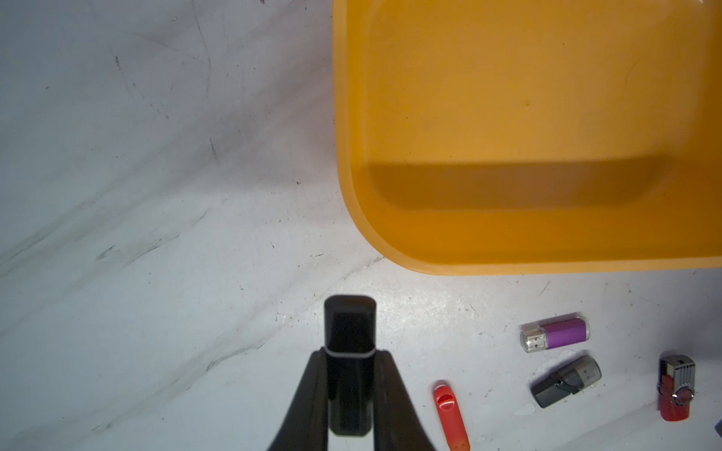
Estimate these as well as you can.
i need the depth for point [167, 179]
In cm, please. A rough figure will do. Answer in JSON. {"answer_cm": 17}
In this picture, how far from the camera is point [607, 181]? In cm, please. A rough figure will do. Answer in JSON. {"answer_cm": 17}
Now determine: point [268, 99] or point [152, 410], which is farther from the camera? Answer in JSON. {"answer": "point [152, 410]"}
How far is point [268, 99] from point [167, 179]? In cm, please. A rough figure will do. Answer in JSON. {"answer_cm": 9}
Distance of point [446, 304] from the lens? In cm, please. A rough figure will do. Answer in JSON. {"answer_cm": 19}
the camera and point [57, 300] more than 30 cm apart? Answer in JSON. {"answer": false}
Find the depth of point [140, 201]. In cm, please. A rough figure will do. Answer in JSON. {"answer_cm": 17}
